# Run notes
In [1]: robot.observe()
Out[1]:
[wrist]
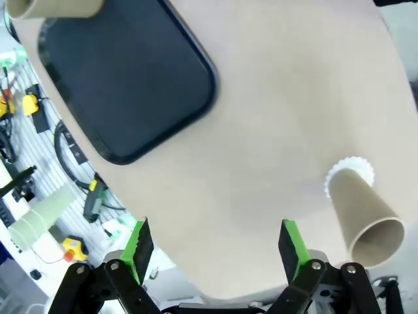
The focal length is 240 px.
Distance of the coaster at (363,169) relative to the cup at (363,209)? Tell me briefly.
My estimate is 5.3 inches.
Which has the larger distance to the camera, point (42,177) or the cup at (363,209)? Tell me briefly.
Point (42,177) is the more distant one.
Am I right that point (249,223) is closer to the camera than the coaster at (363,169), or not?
No
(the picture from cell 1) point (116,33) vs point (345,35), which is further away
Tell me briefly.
Point (116,33), it's more distant.
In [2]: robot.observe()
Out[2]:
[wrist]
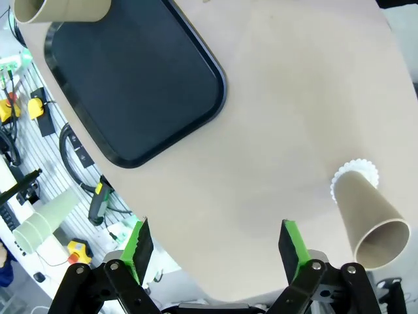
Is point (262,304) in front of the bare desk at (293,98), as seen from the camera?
No
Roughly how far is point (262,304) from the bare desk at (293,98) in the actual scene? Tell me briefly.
Around 18.6 inches.
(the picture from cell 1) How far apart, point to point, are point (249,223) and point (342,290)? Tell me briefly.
Around 13.8 inches.
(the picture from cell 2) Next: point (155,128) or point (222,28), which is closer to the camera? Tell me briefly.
It's point (222,28).
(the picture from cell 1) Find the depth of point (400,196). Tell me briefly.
It's 12.6 inches away.
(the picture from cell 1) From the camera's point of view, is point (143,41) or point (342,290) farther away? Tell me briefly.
point (143,41)
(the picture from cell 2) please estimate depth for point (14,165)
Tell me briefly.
That's 26.7 inches.
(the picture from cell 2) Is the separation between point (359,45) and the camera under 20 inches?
Yes
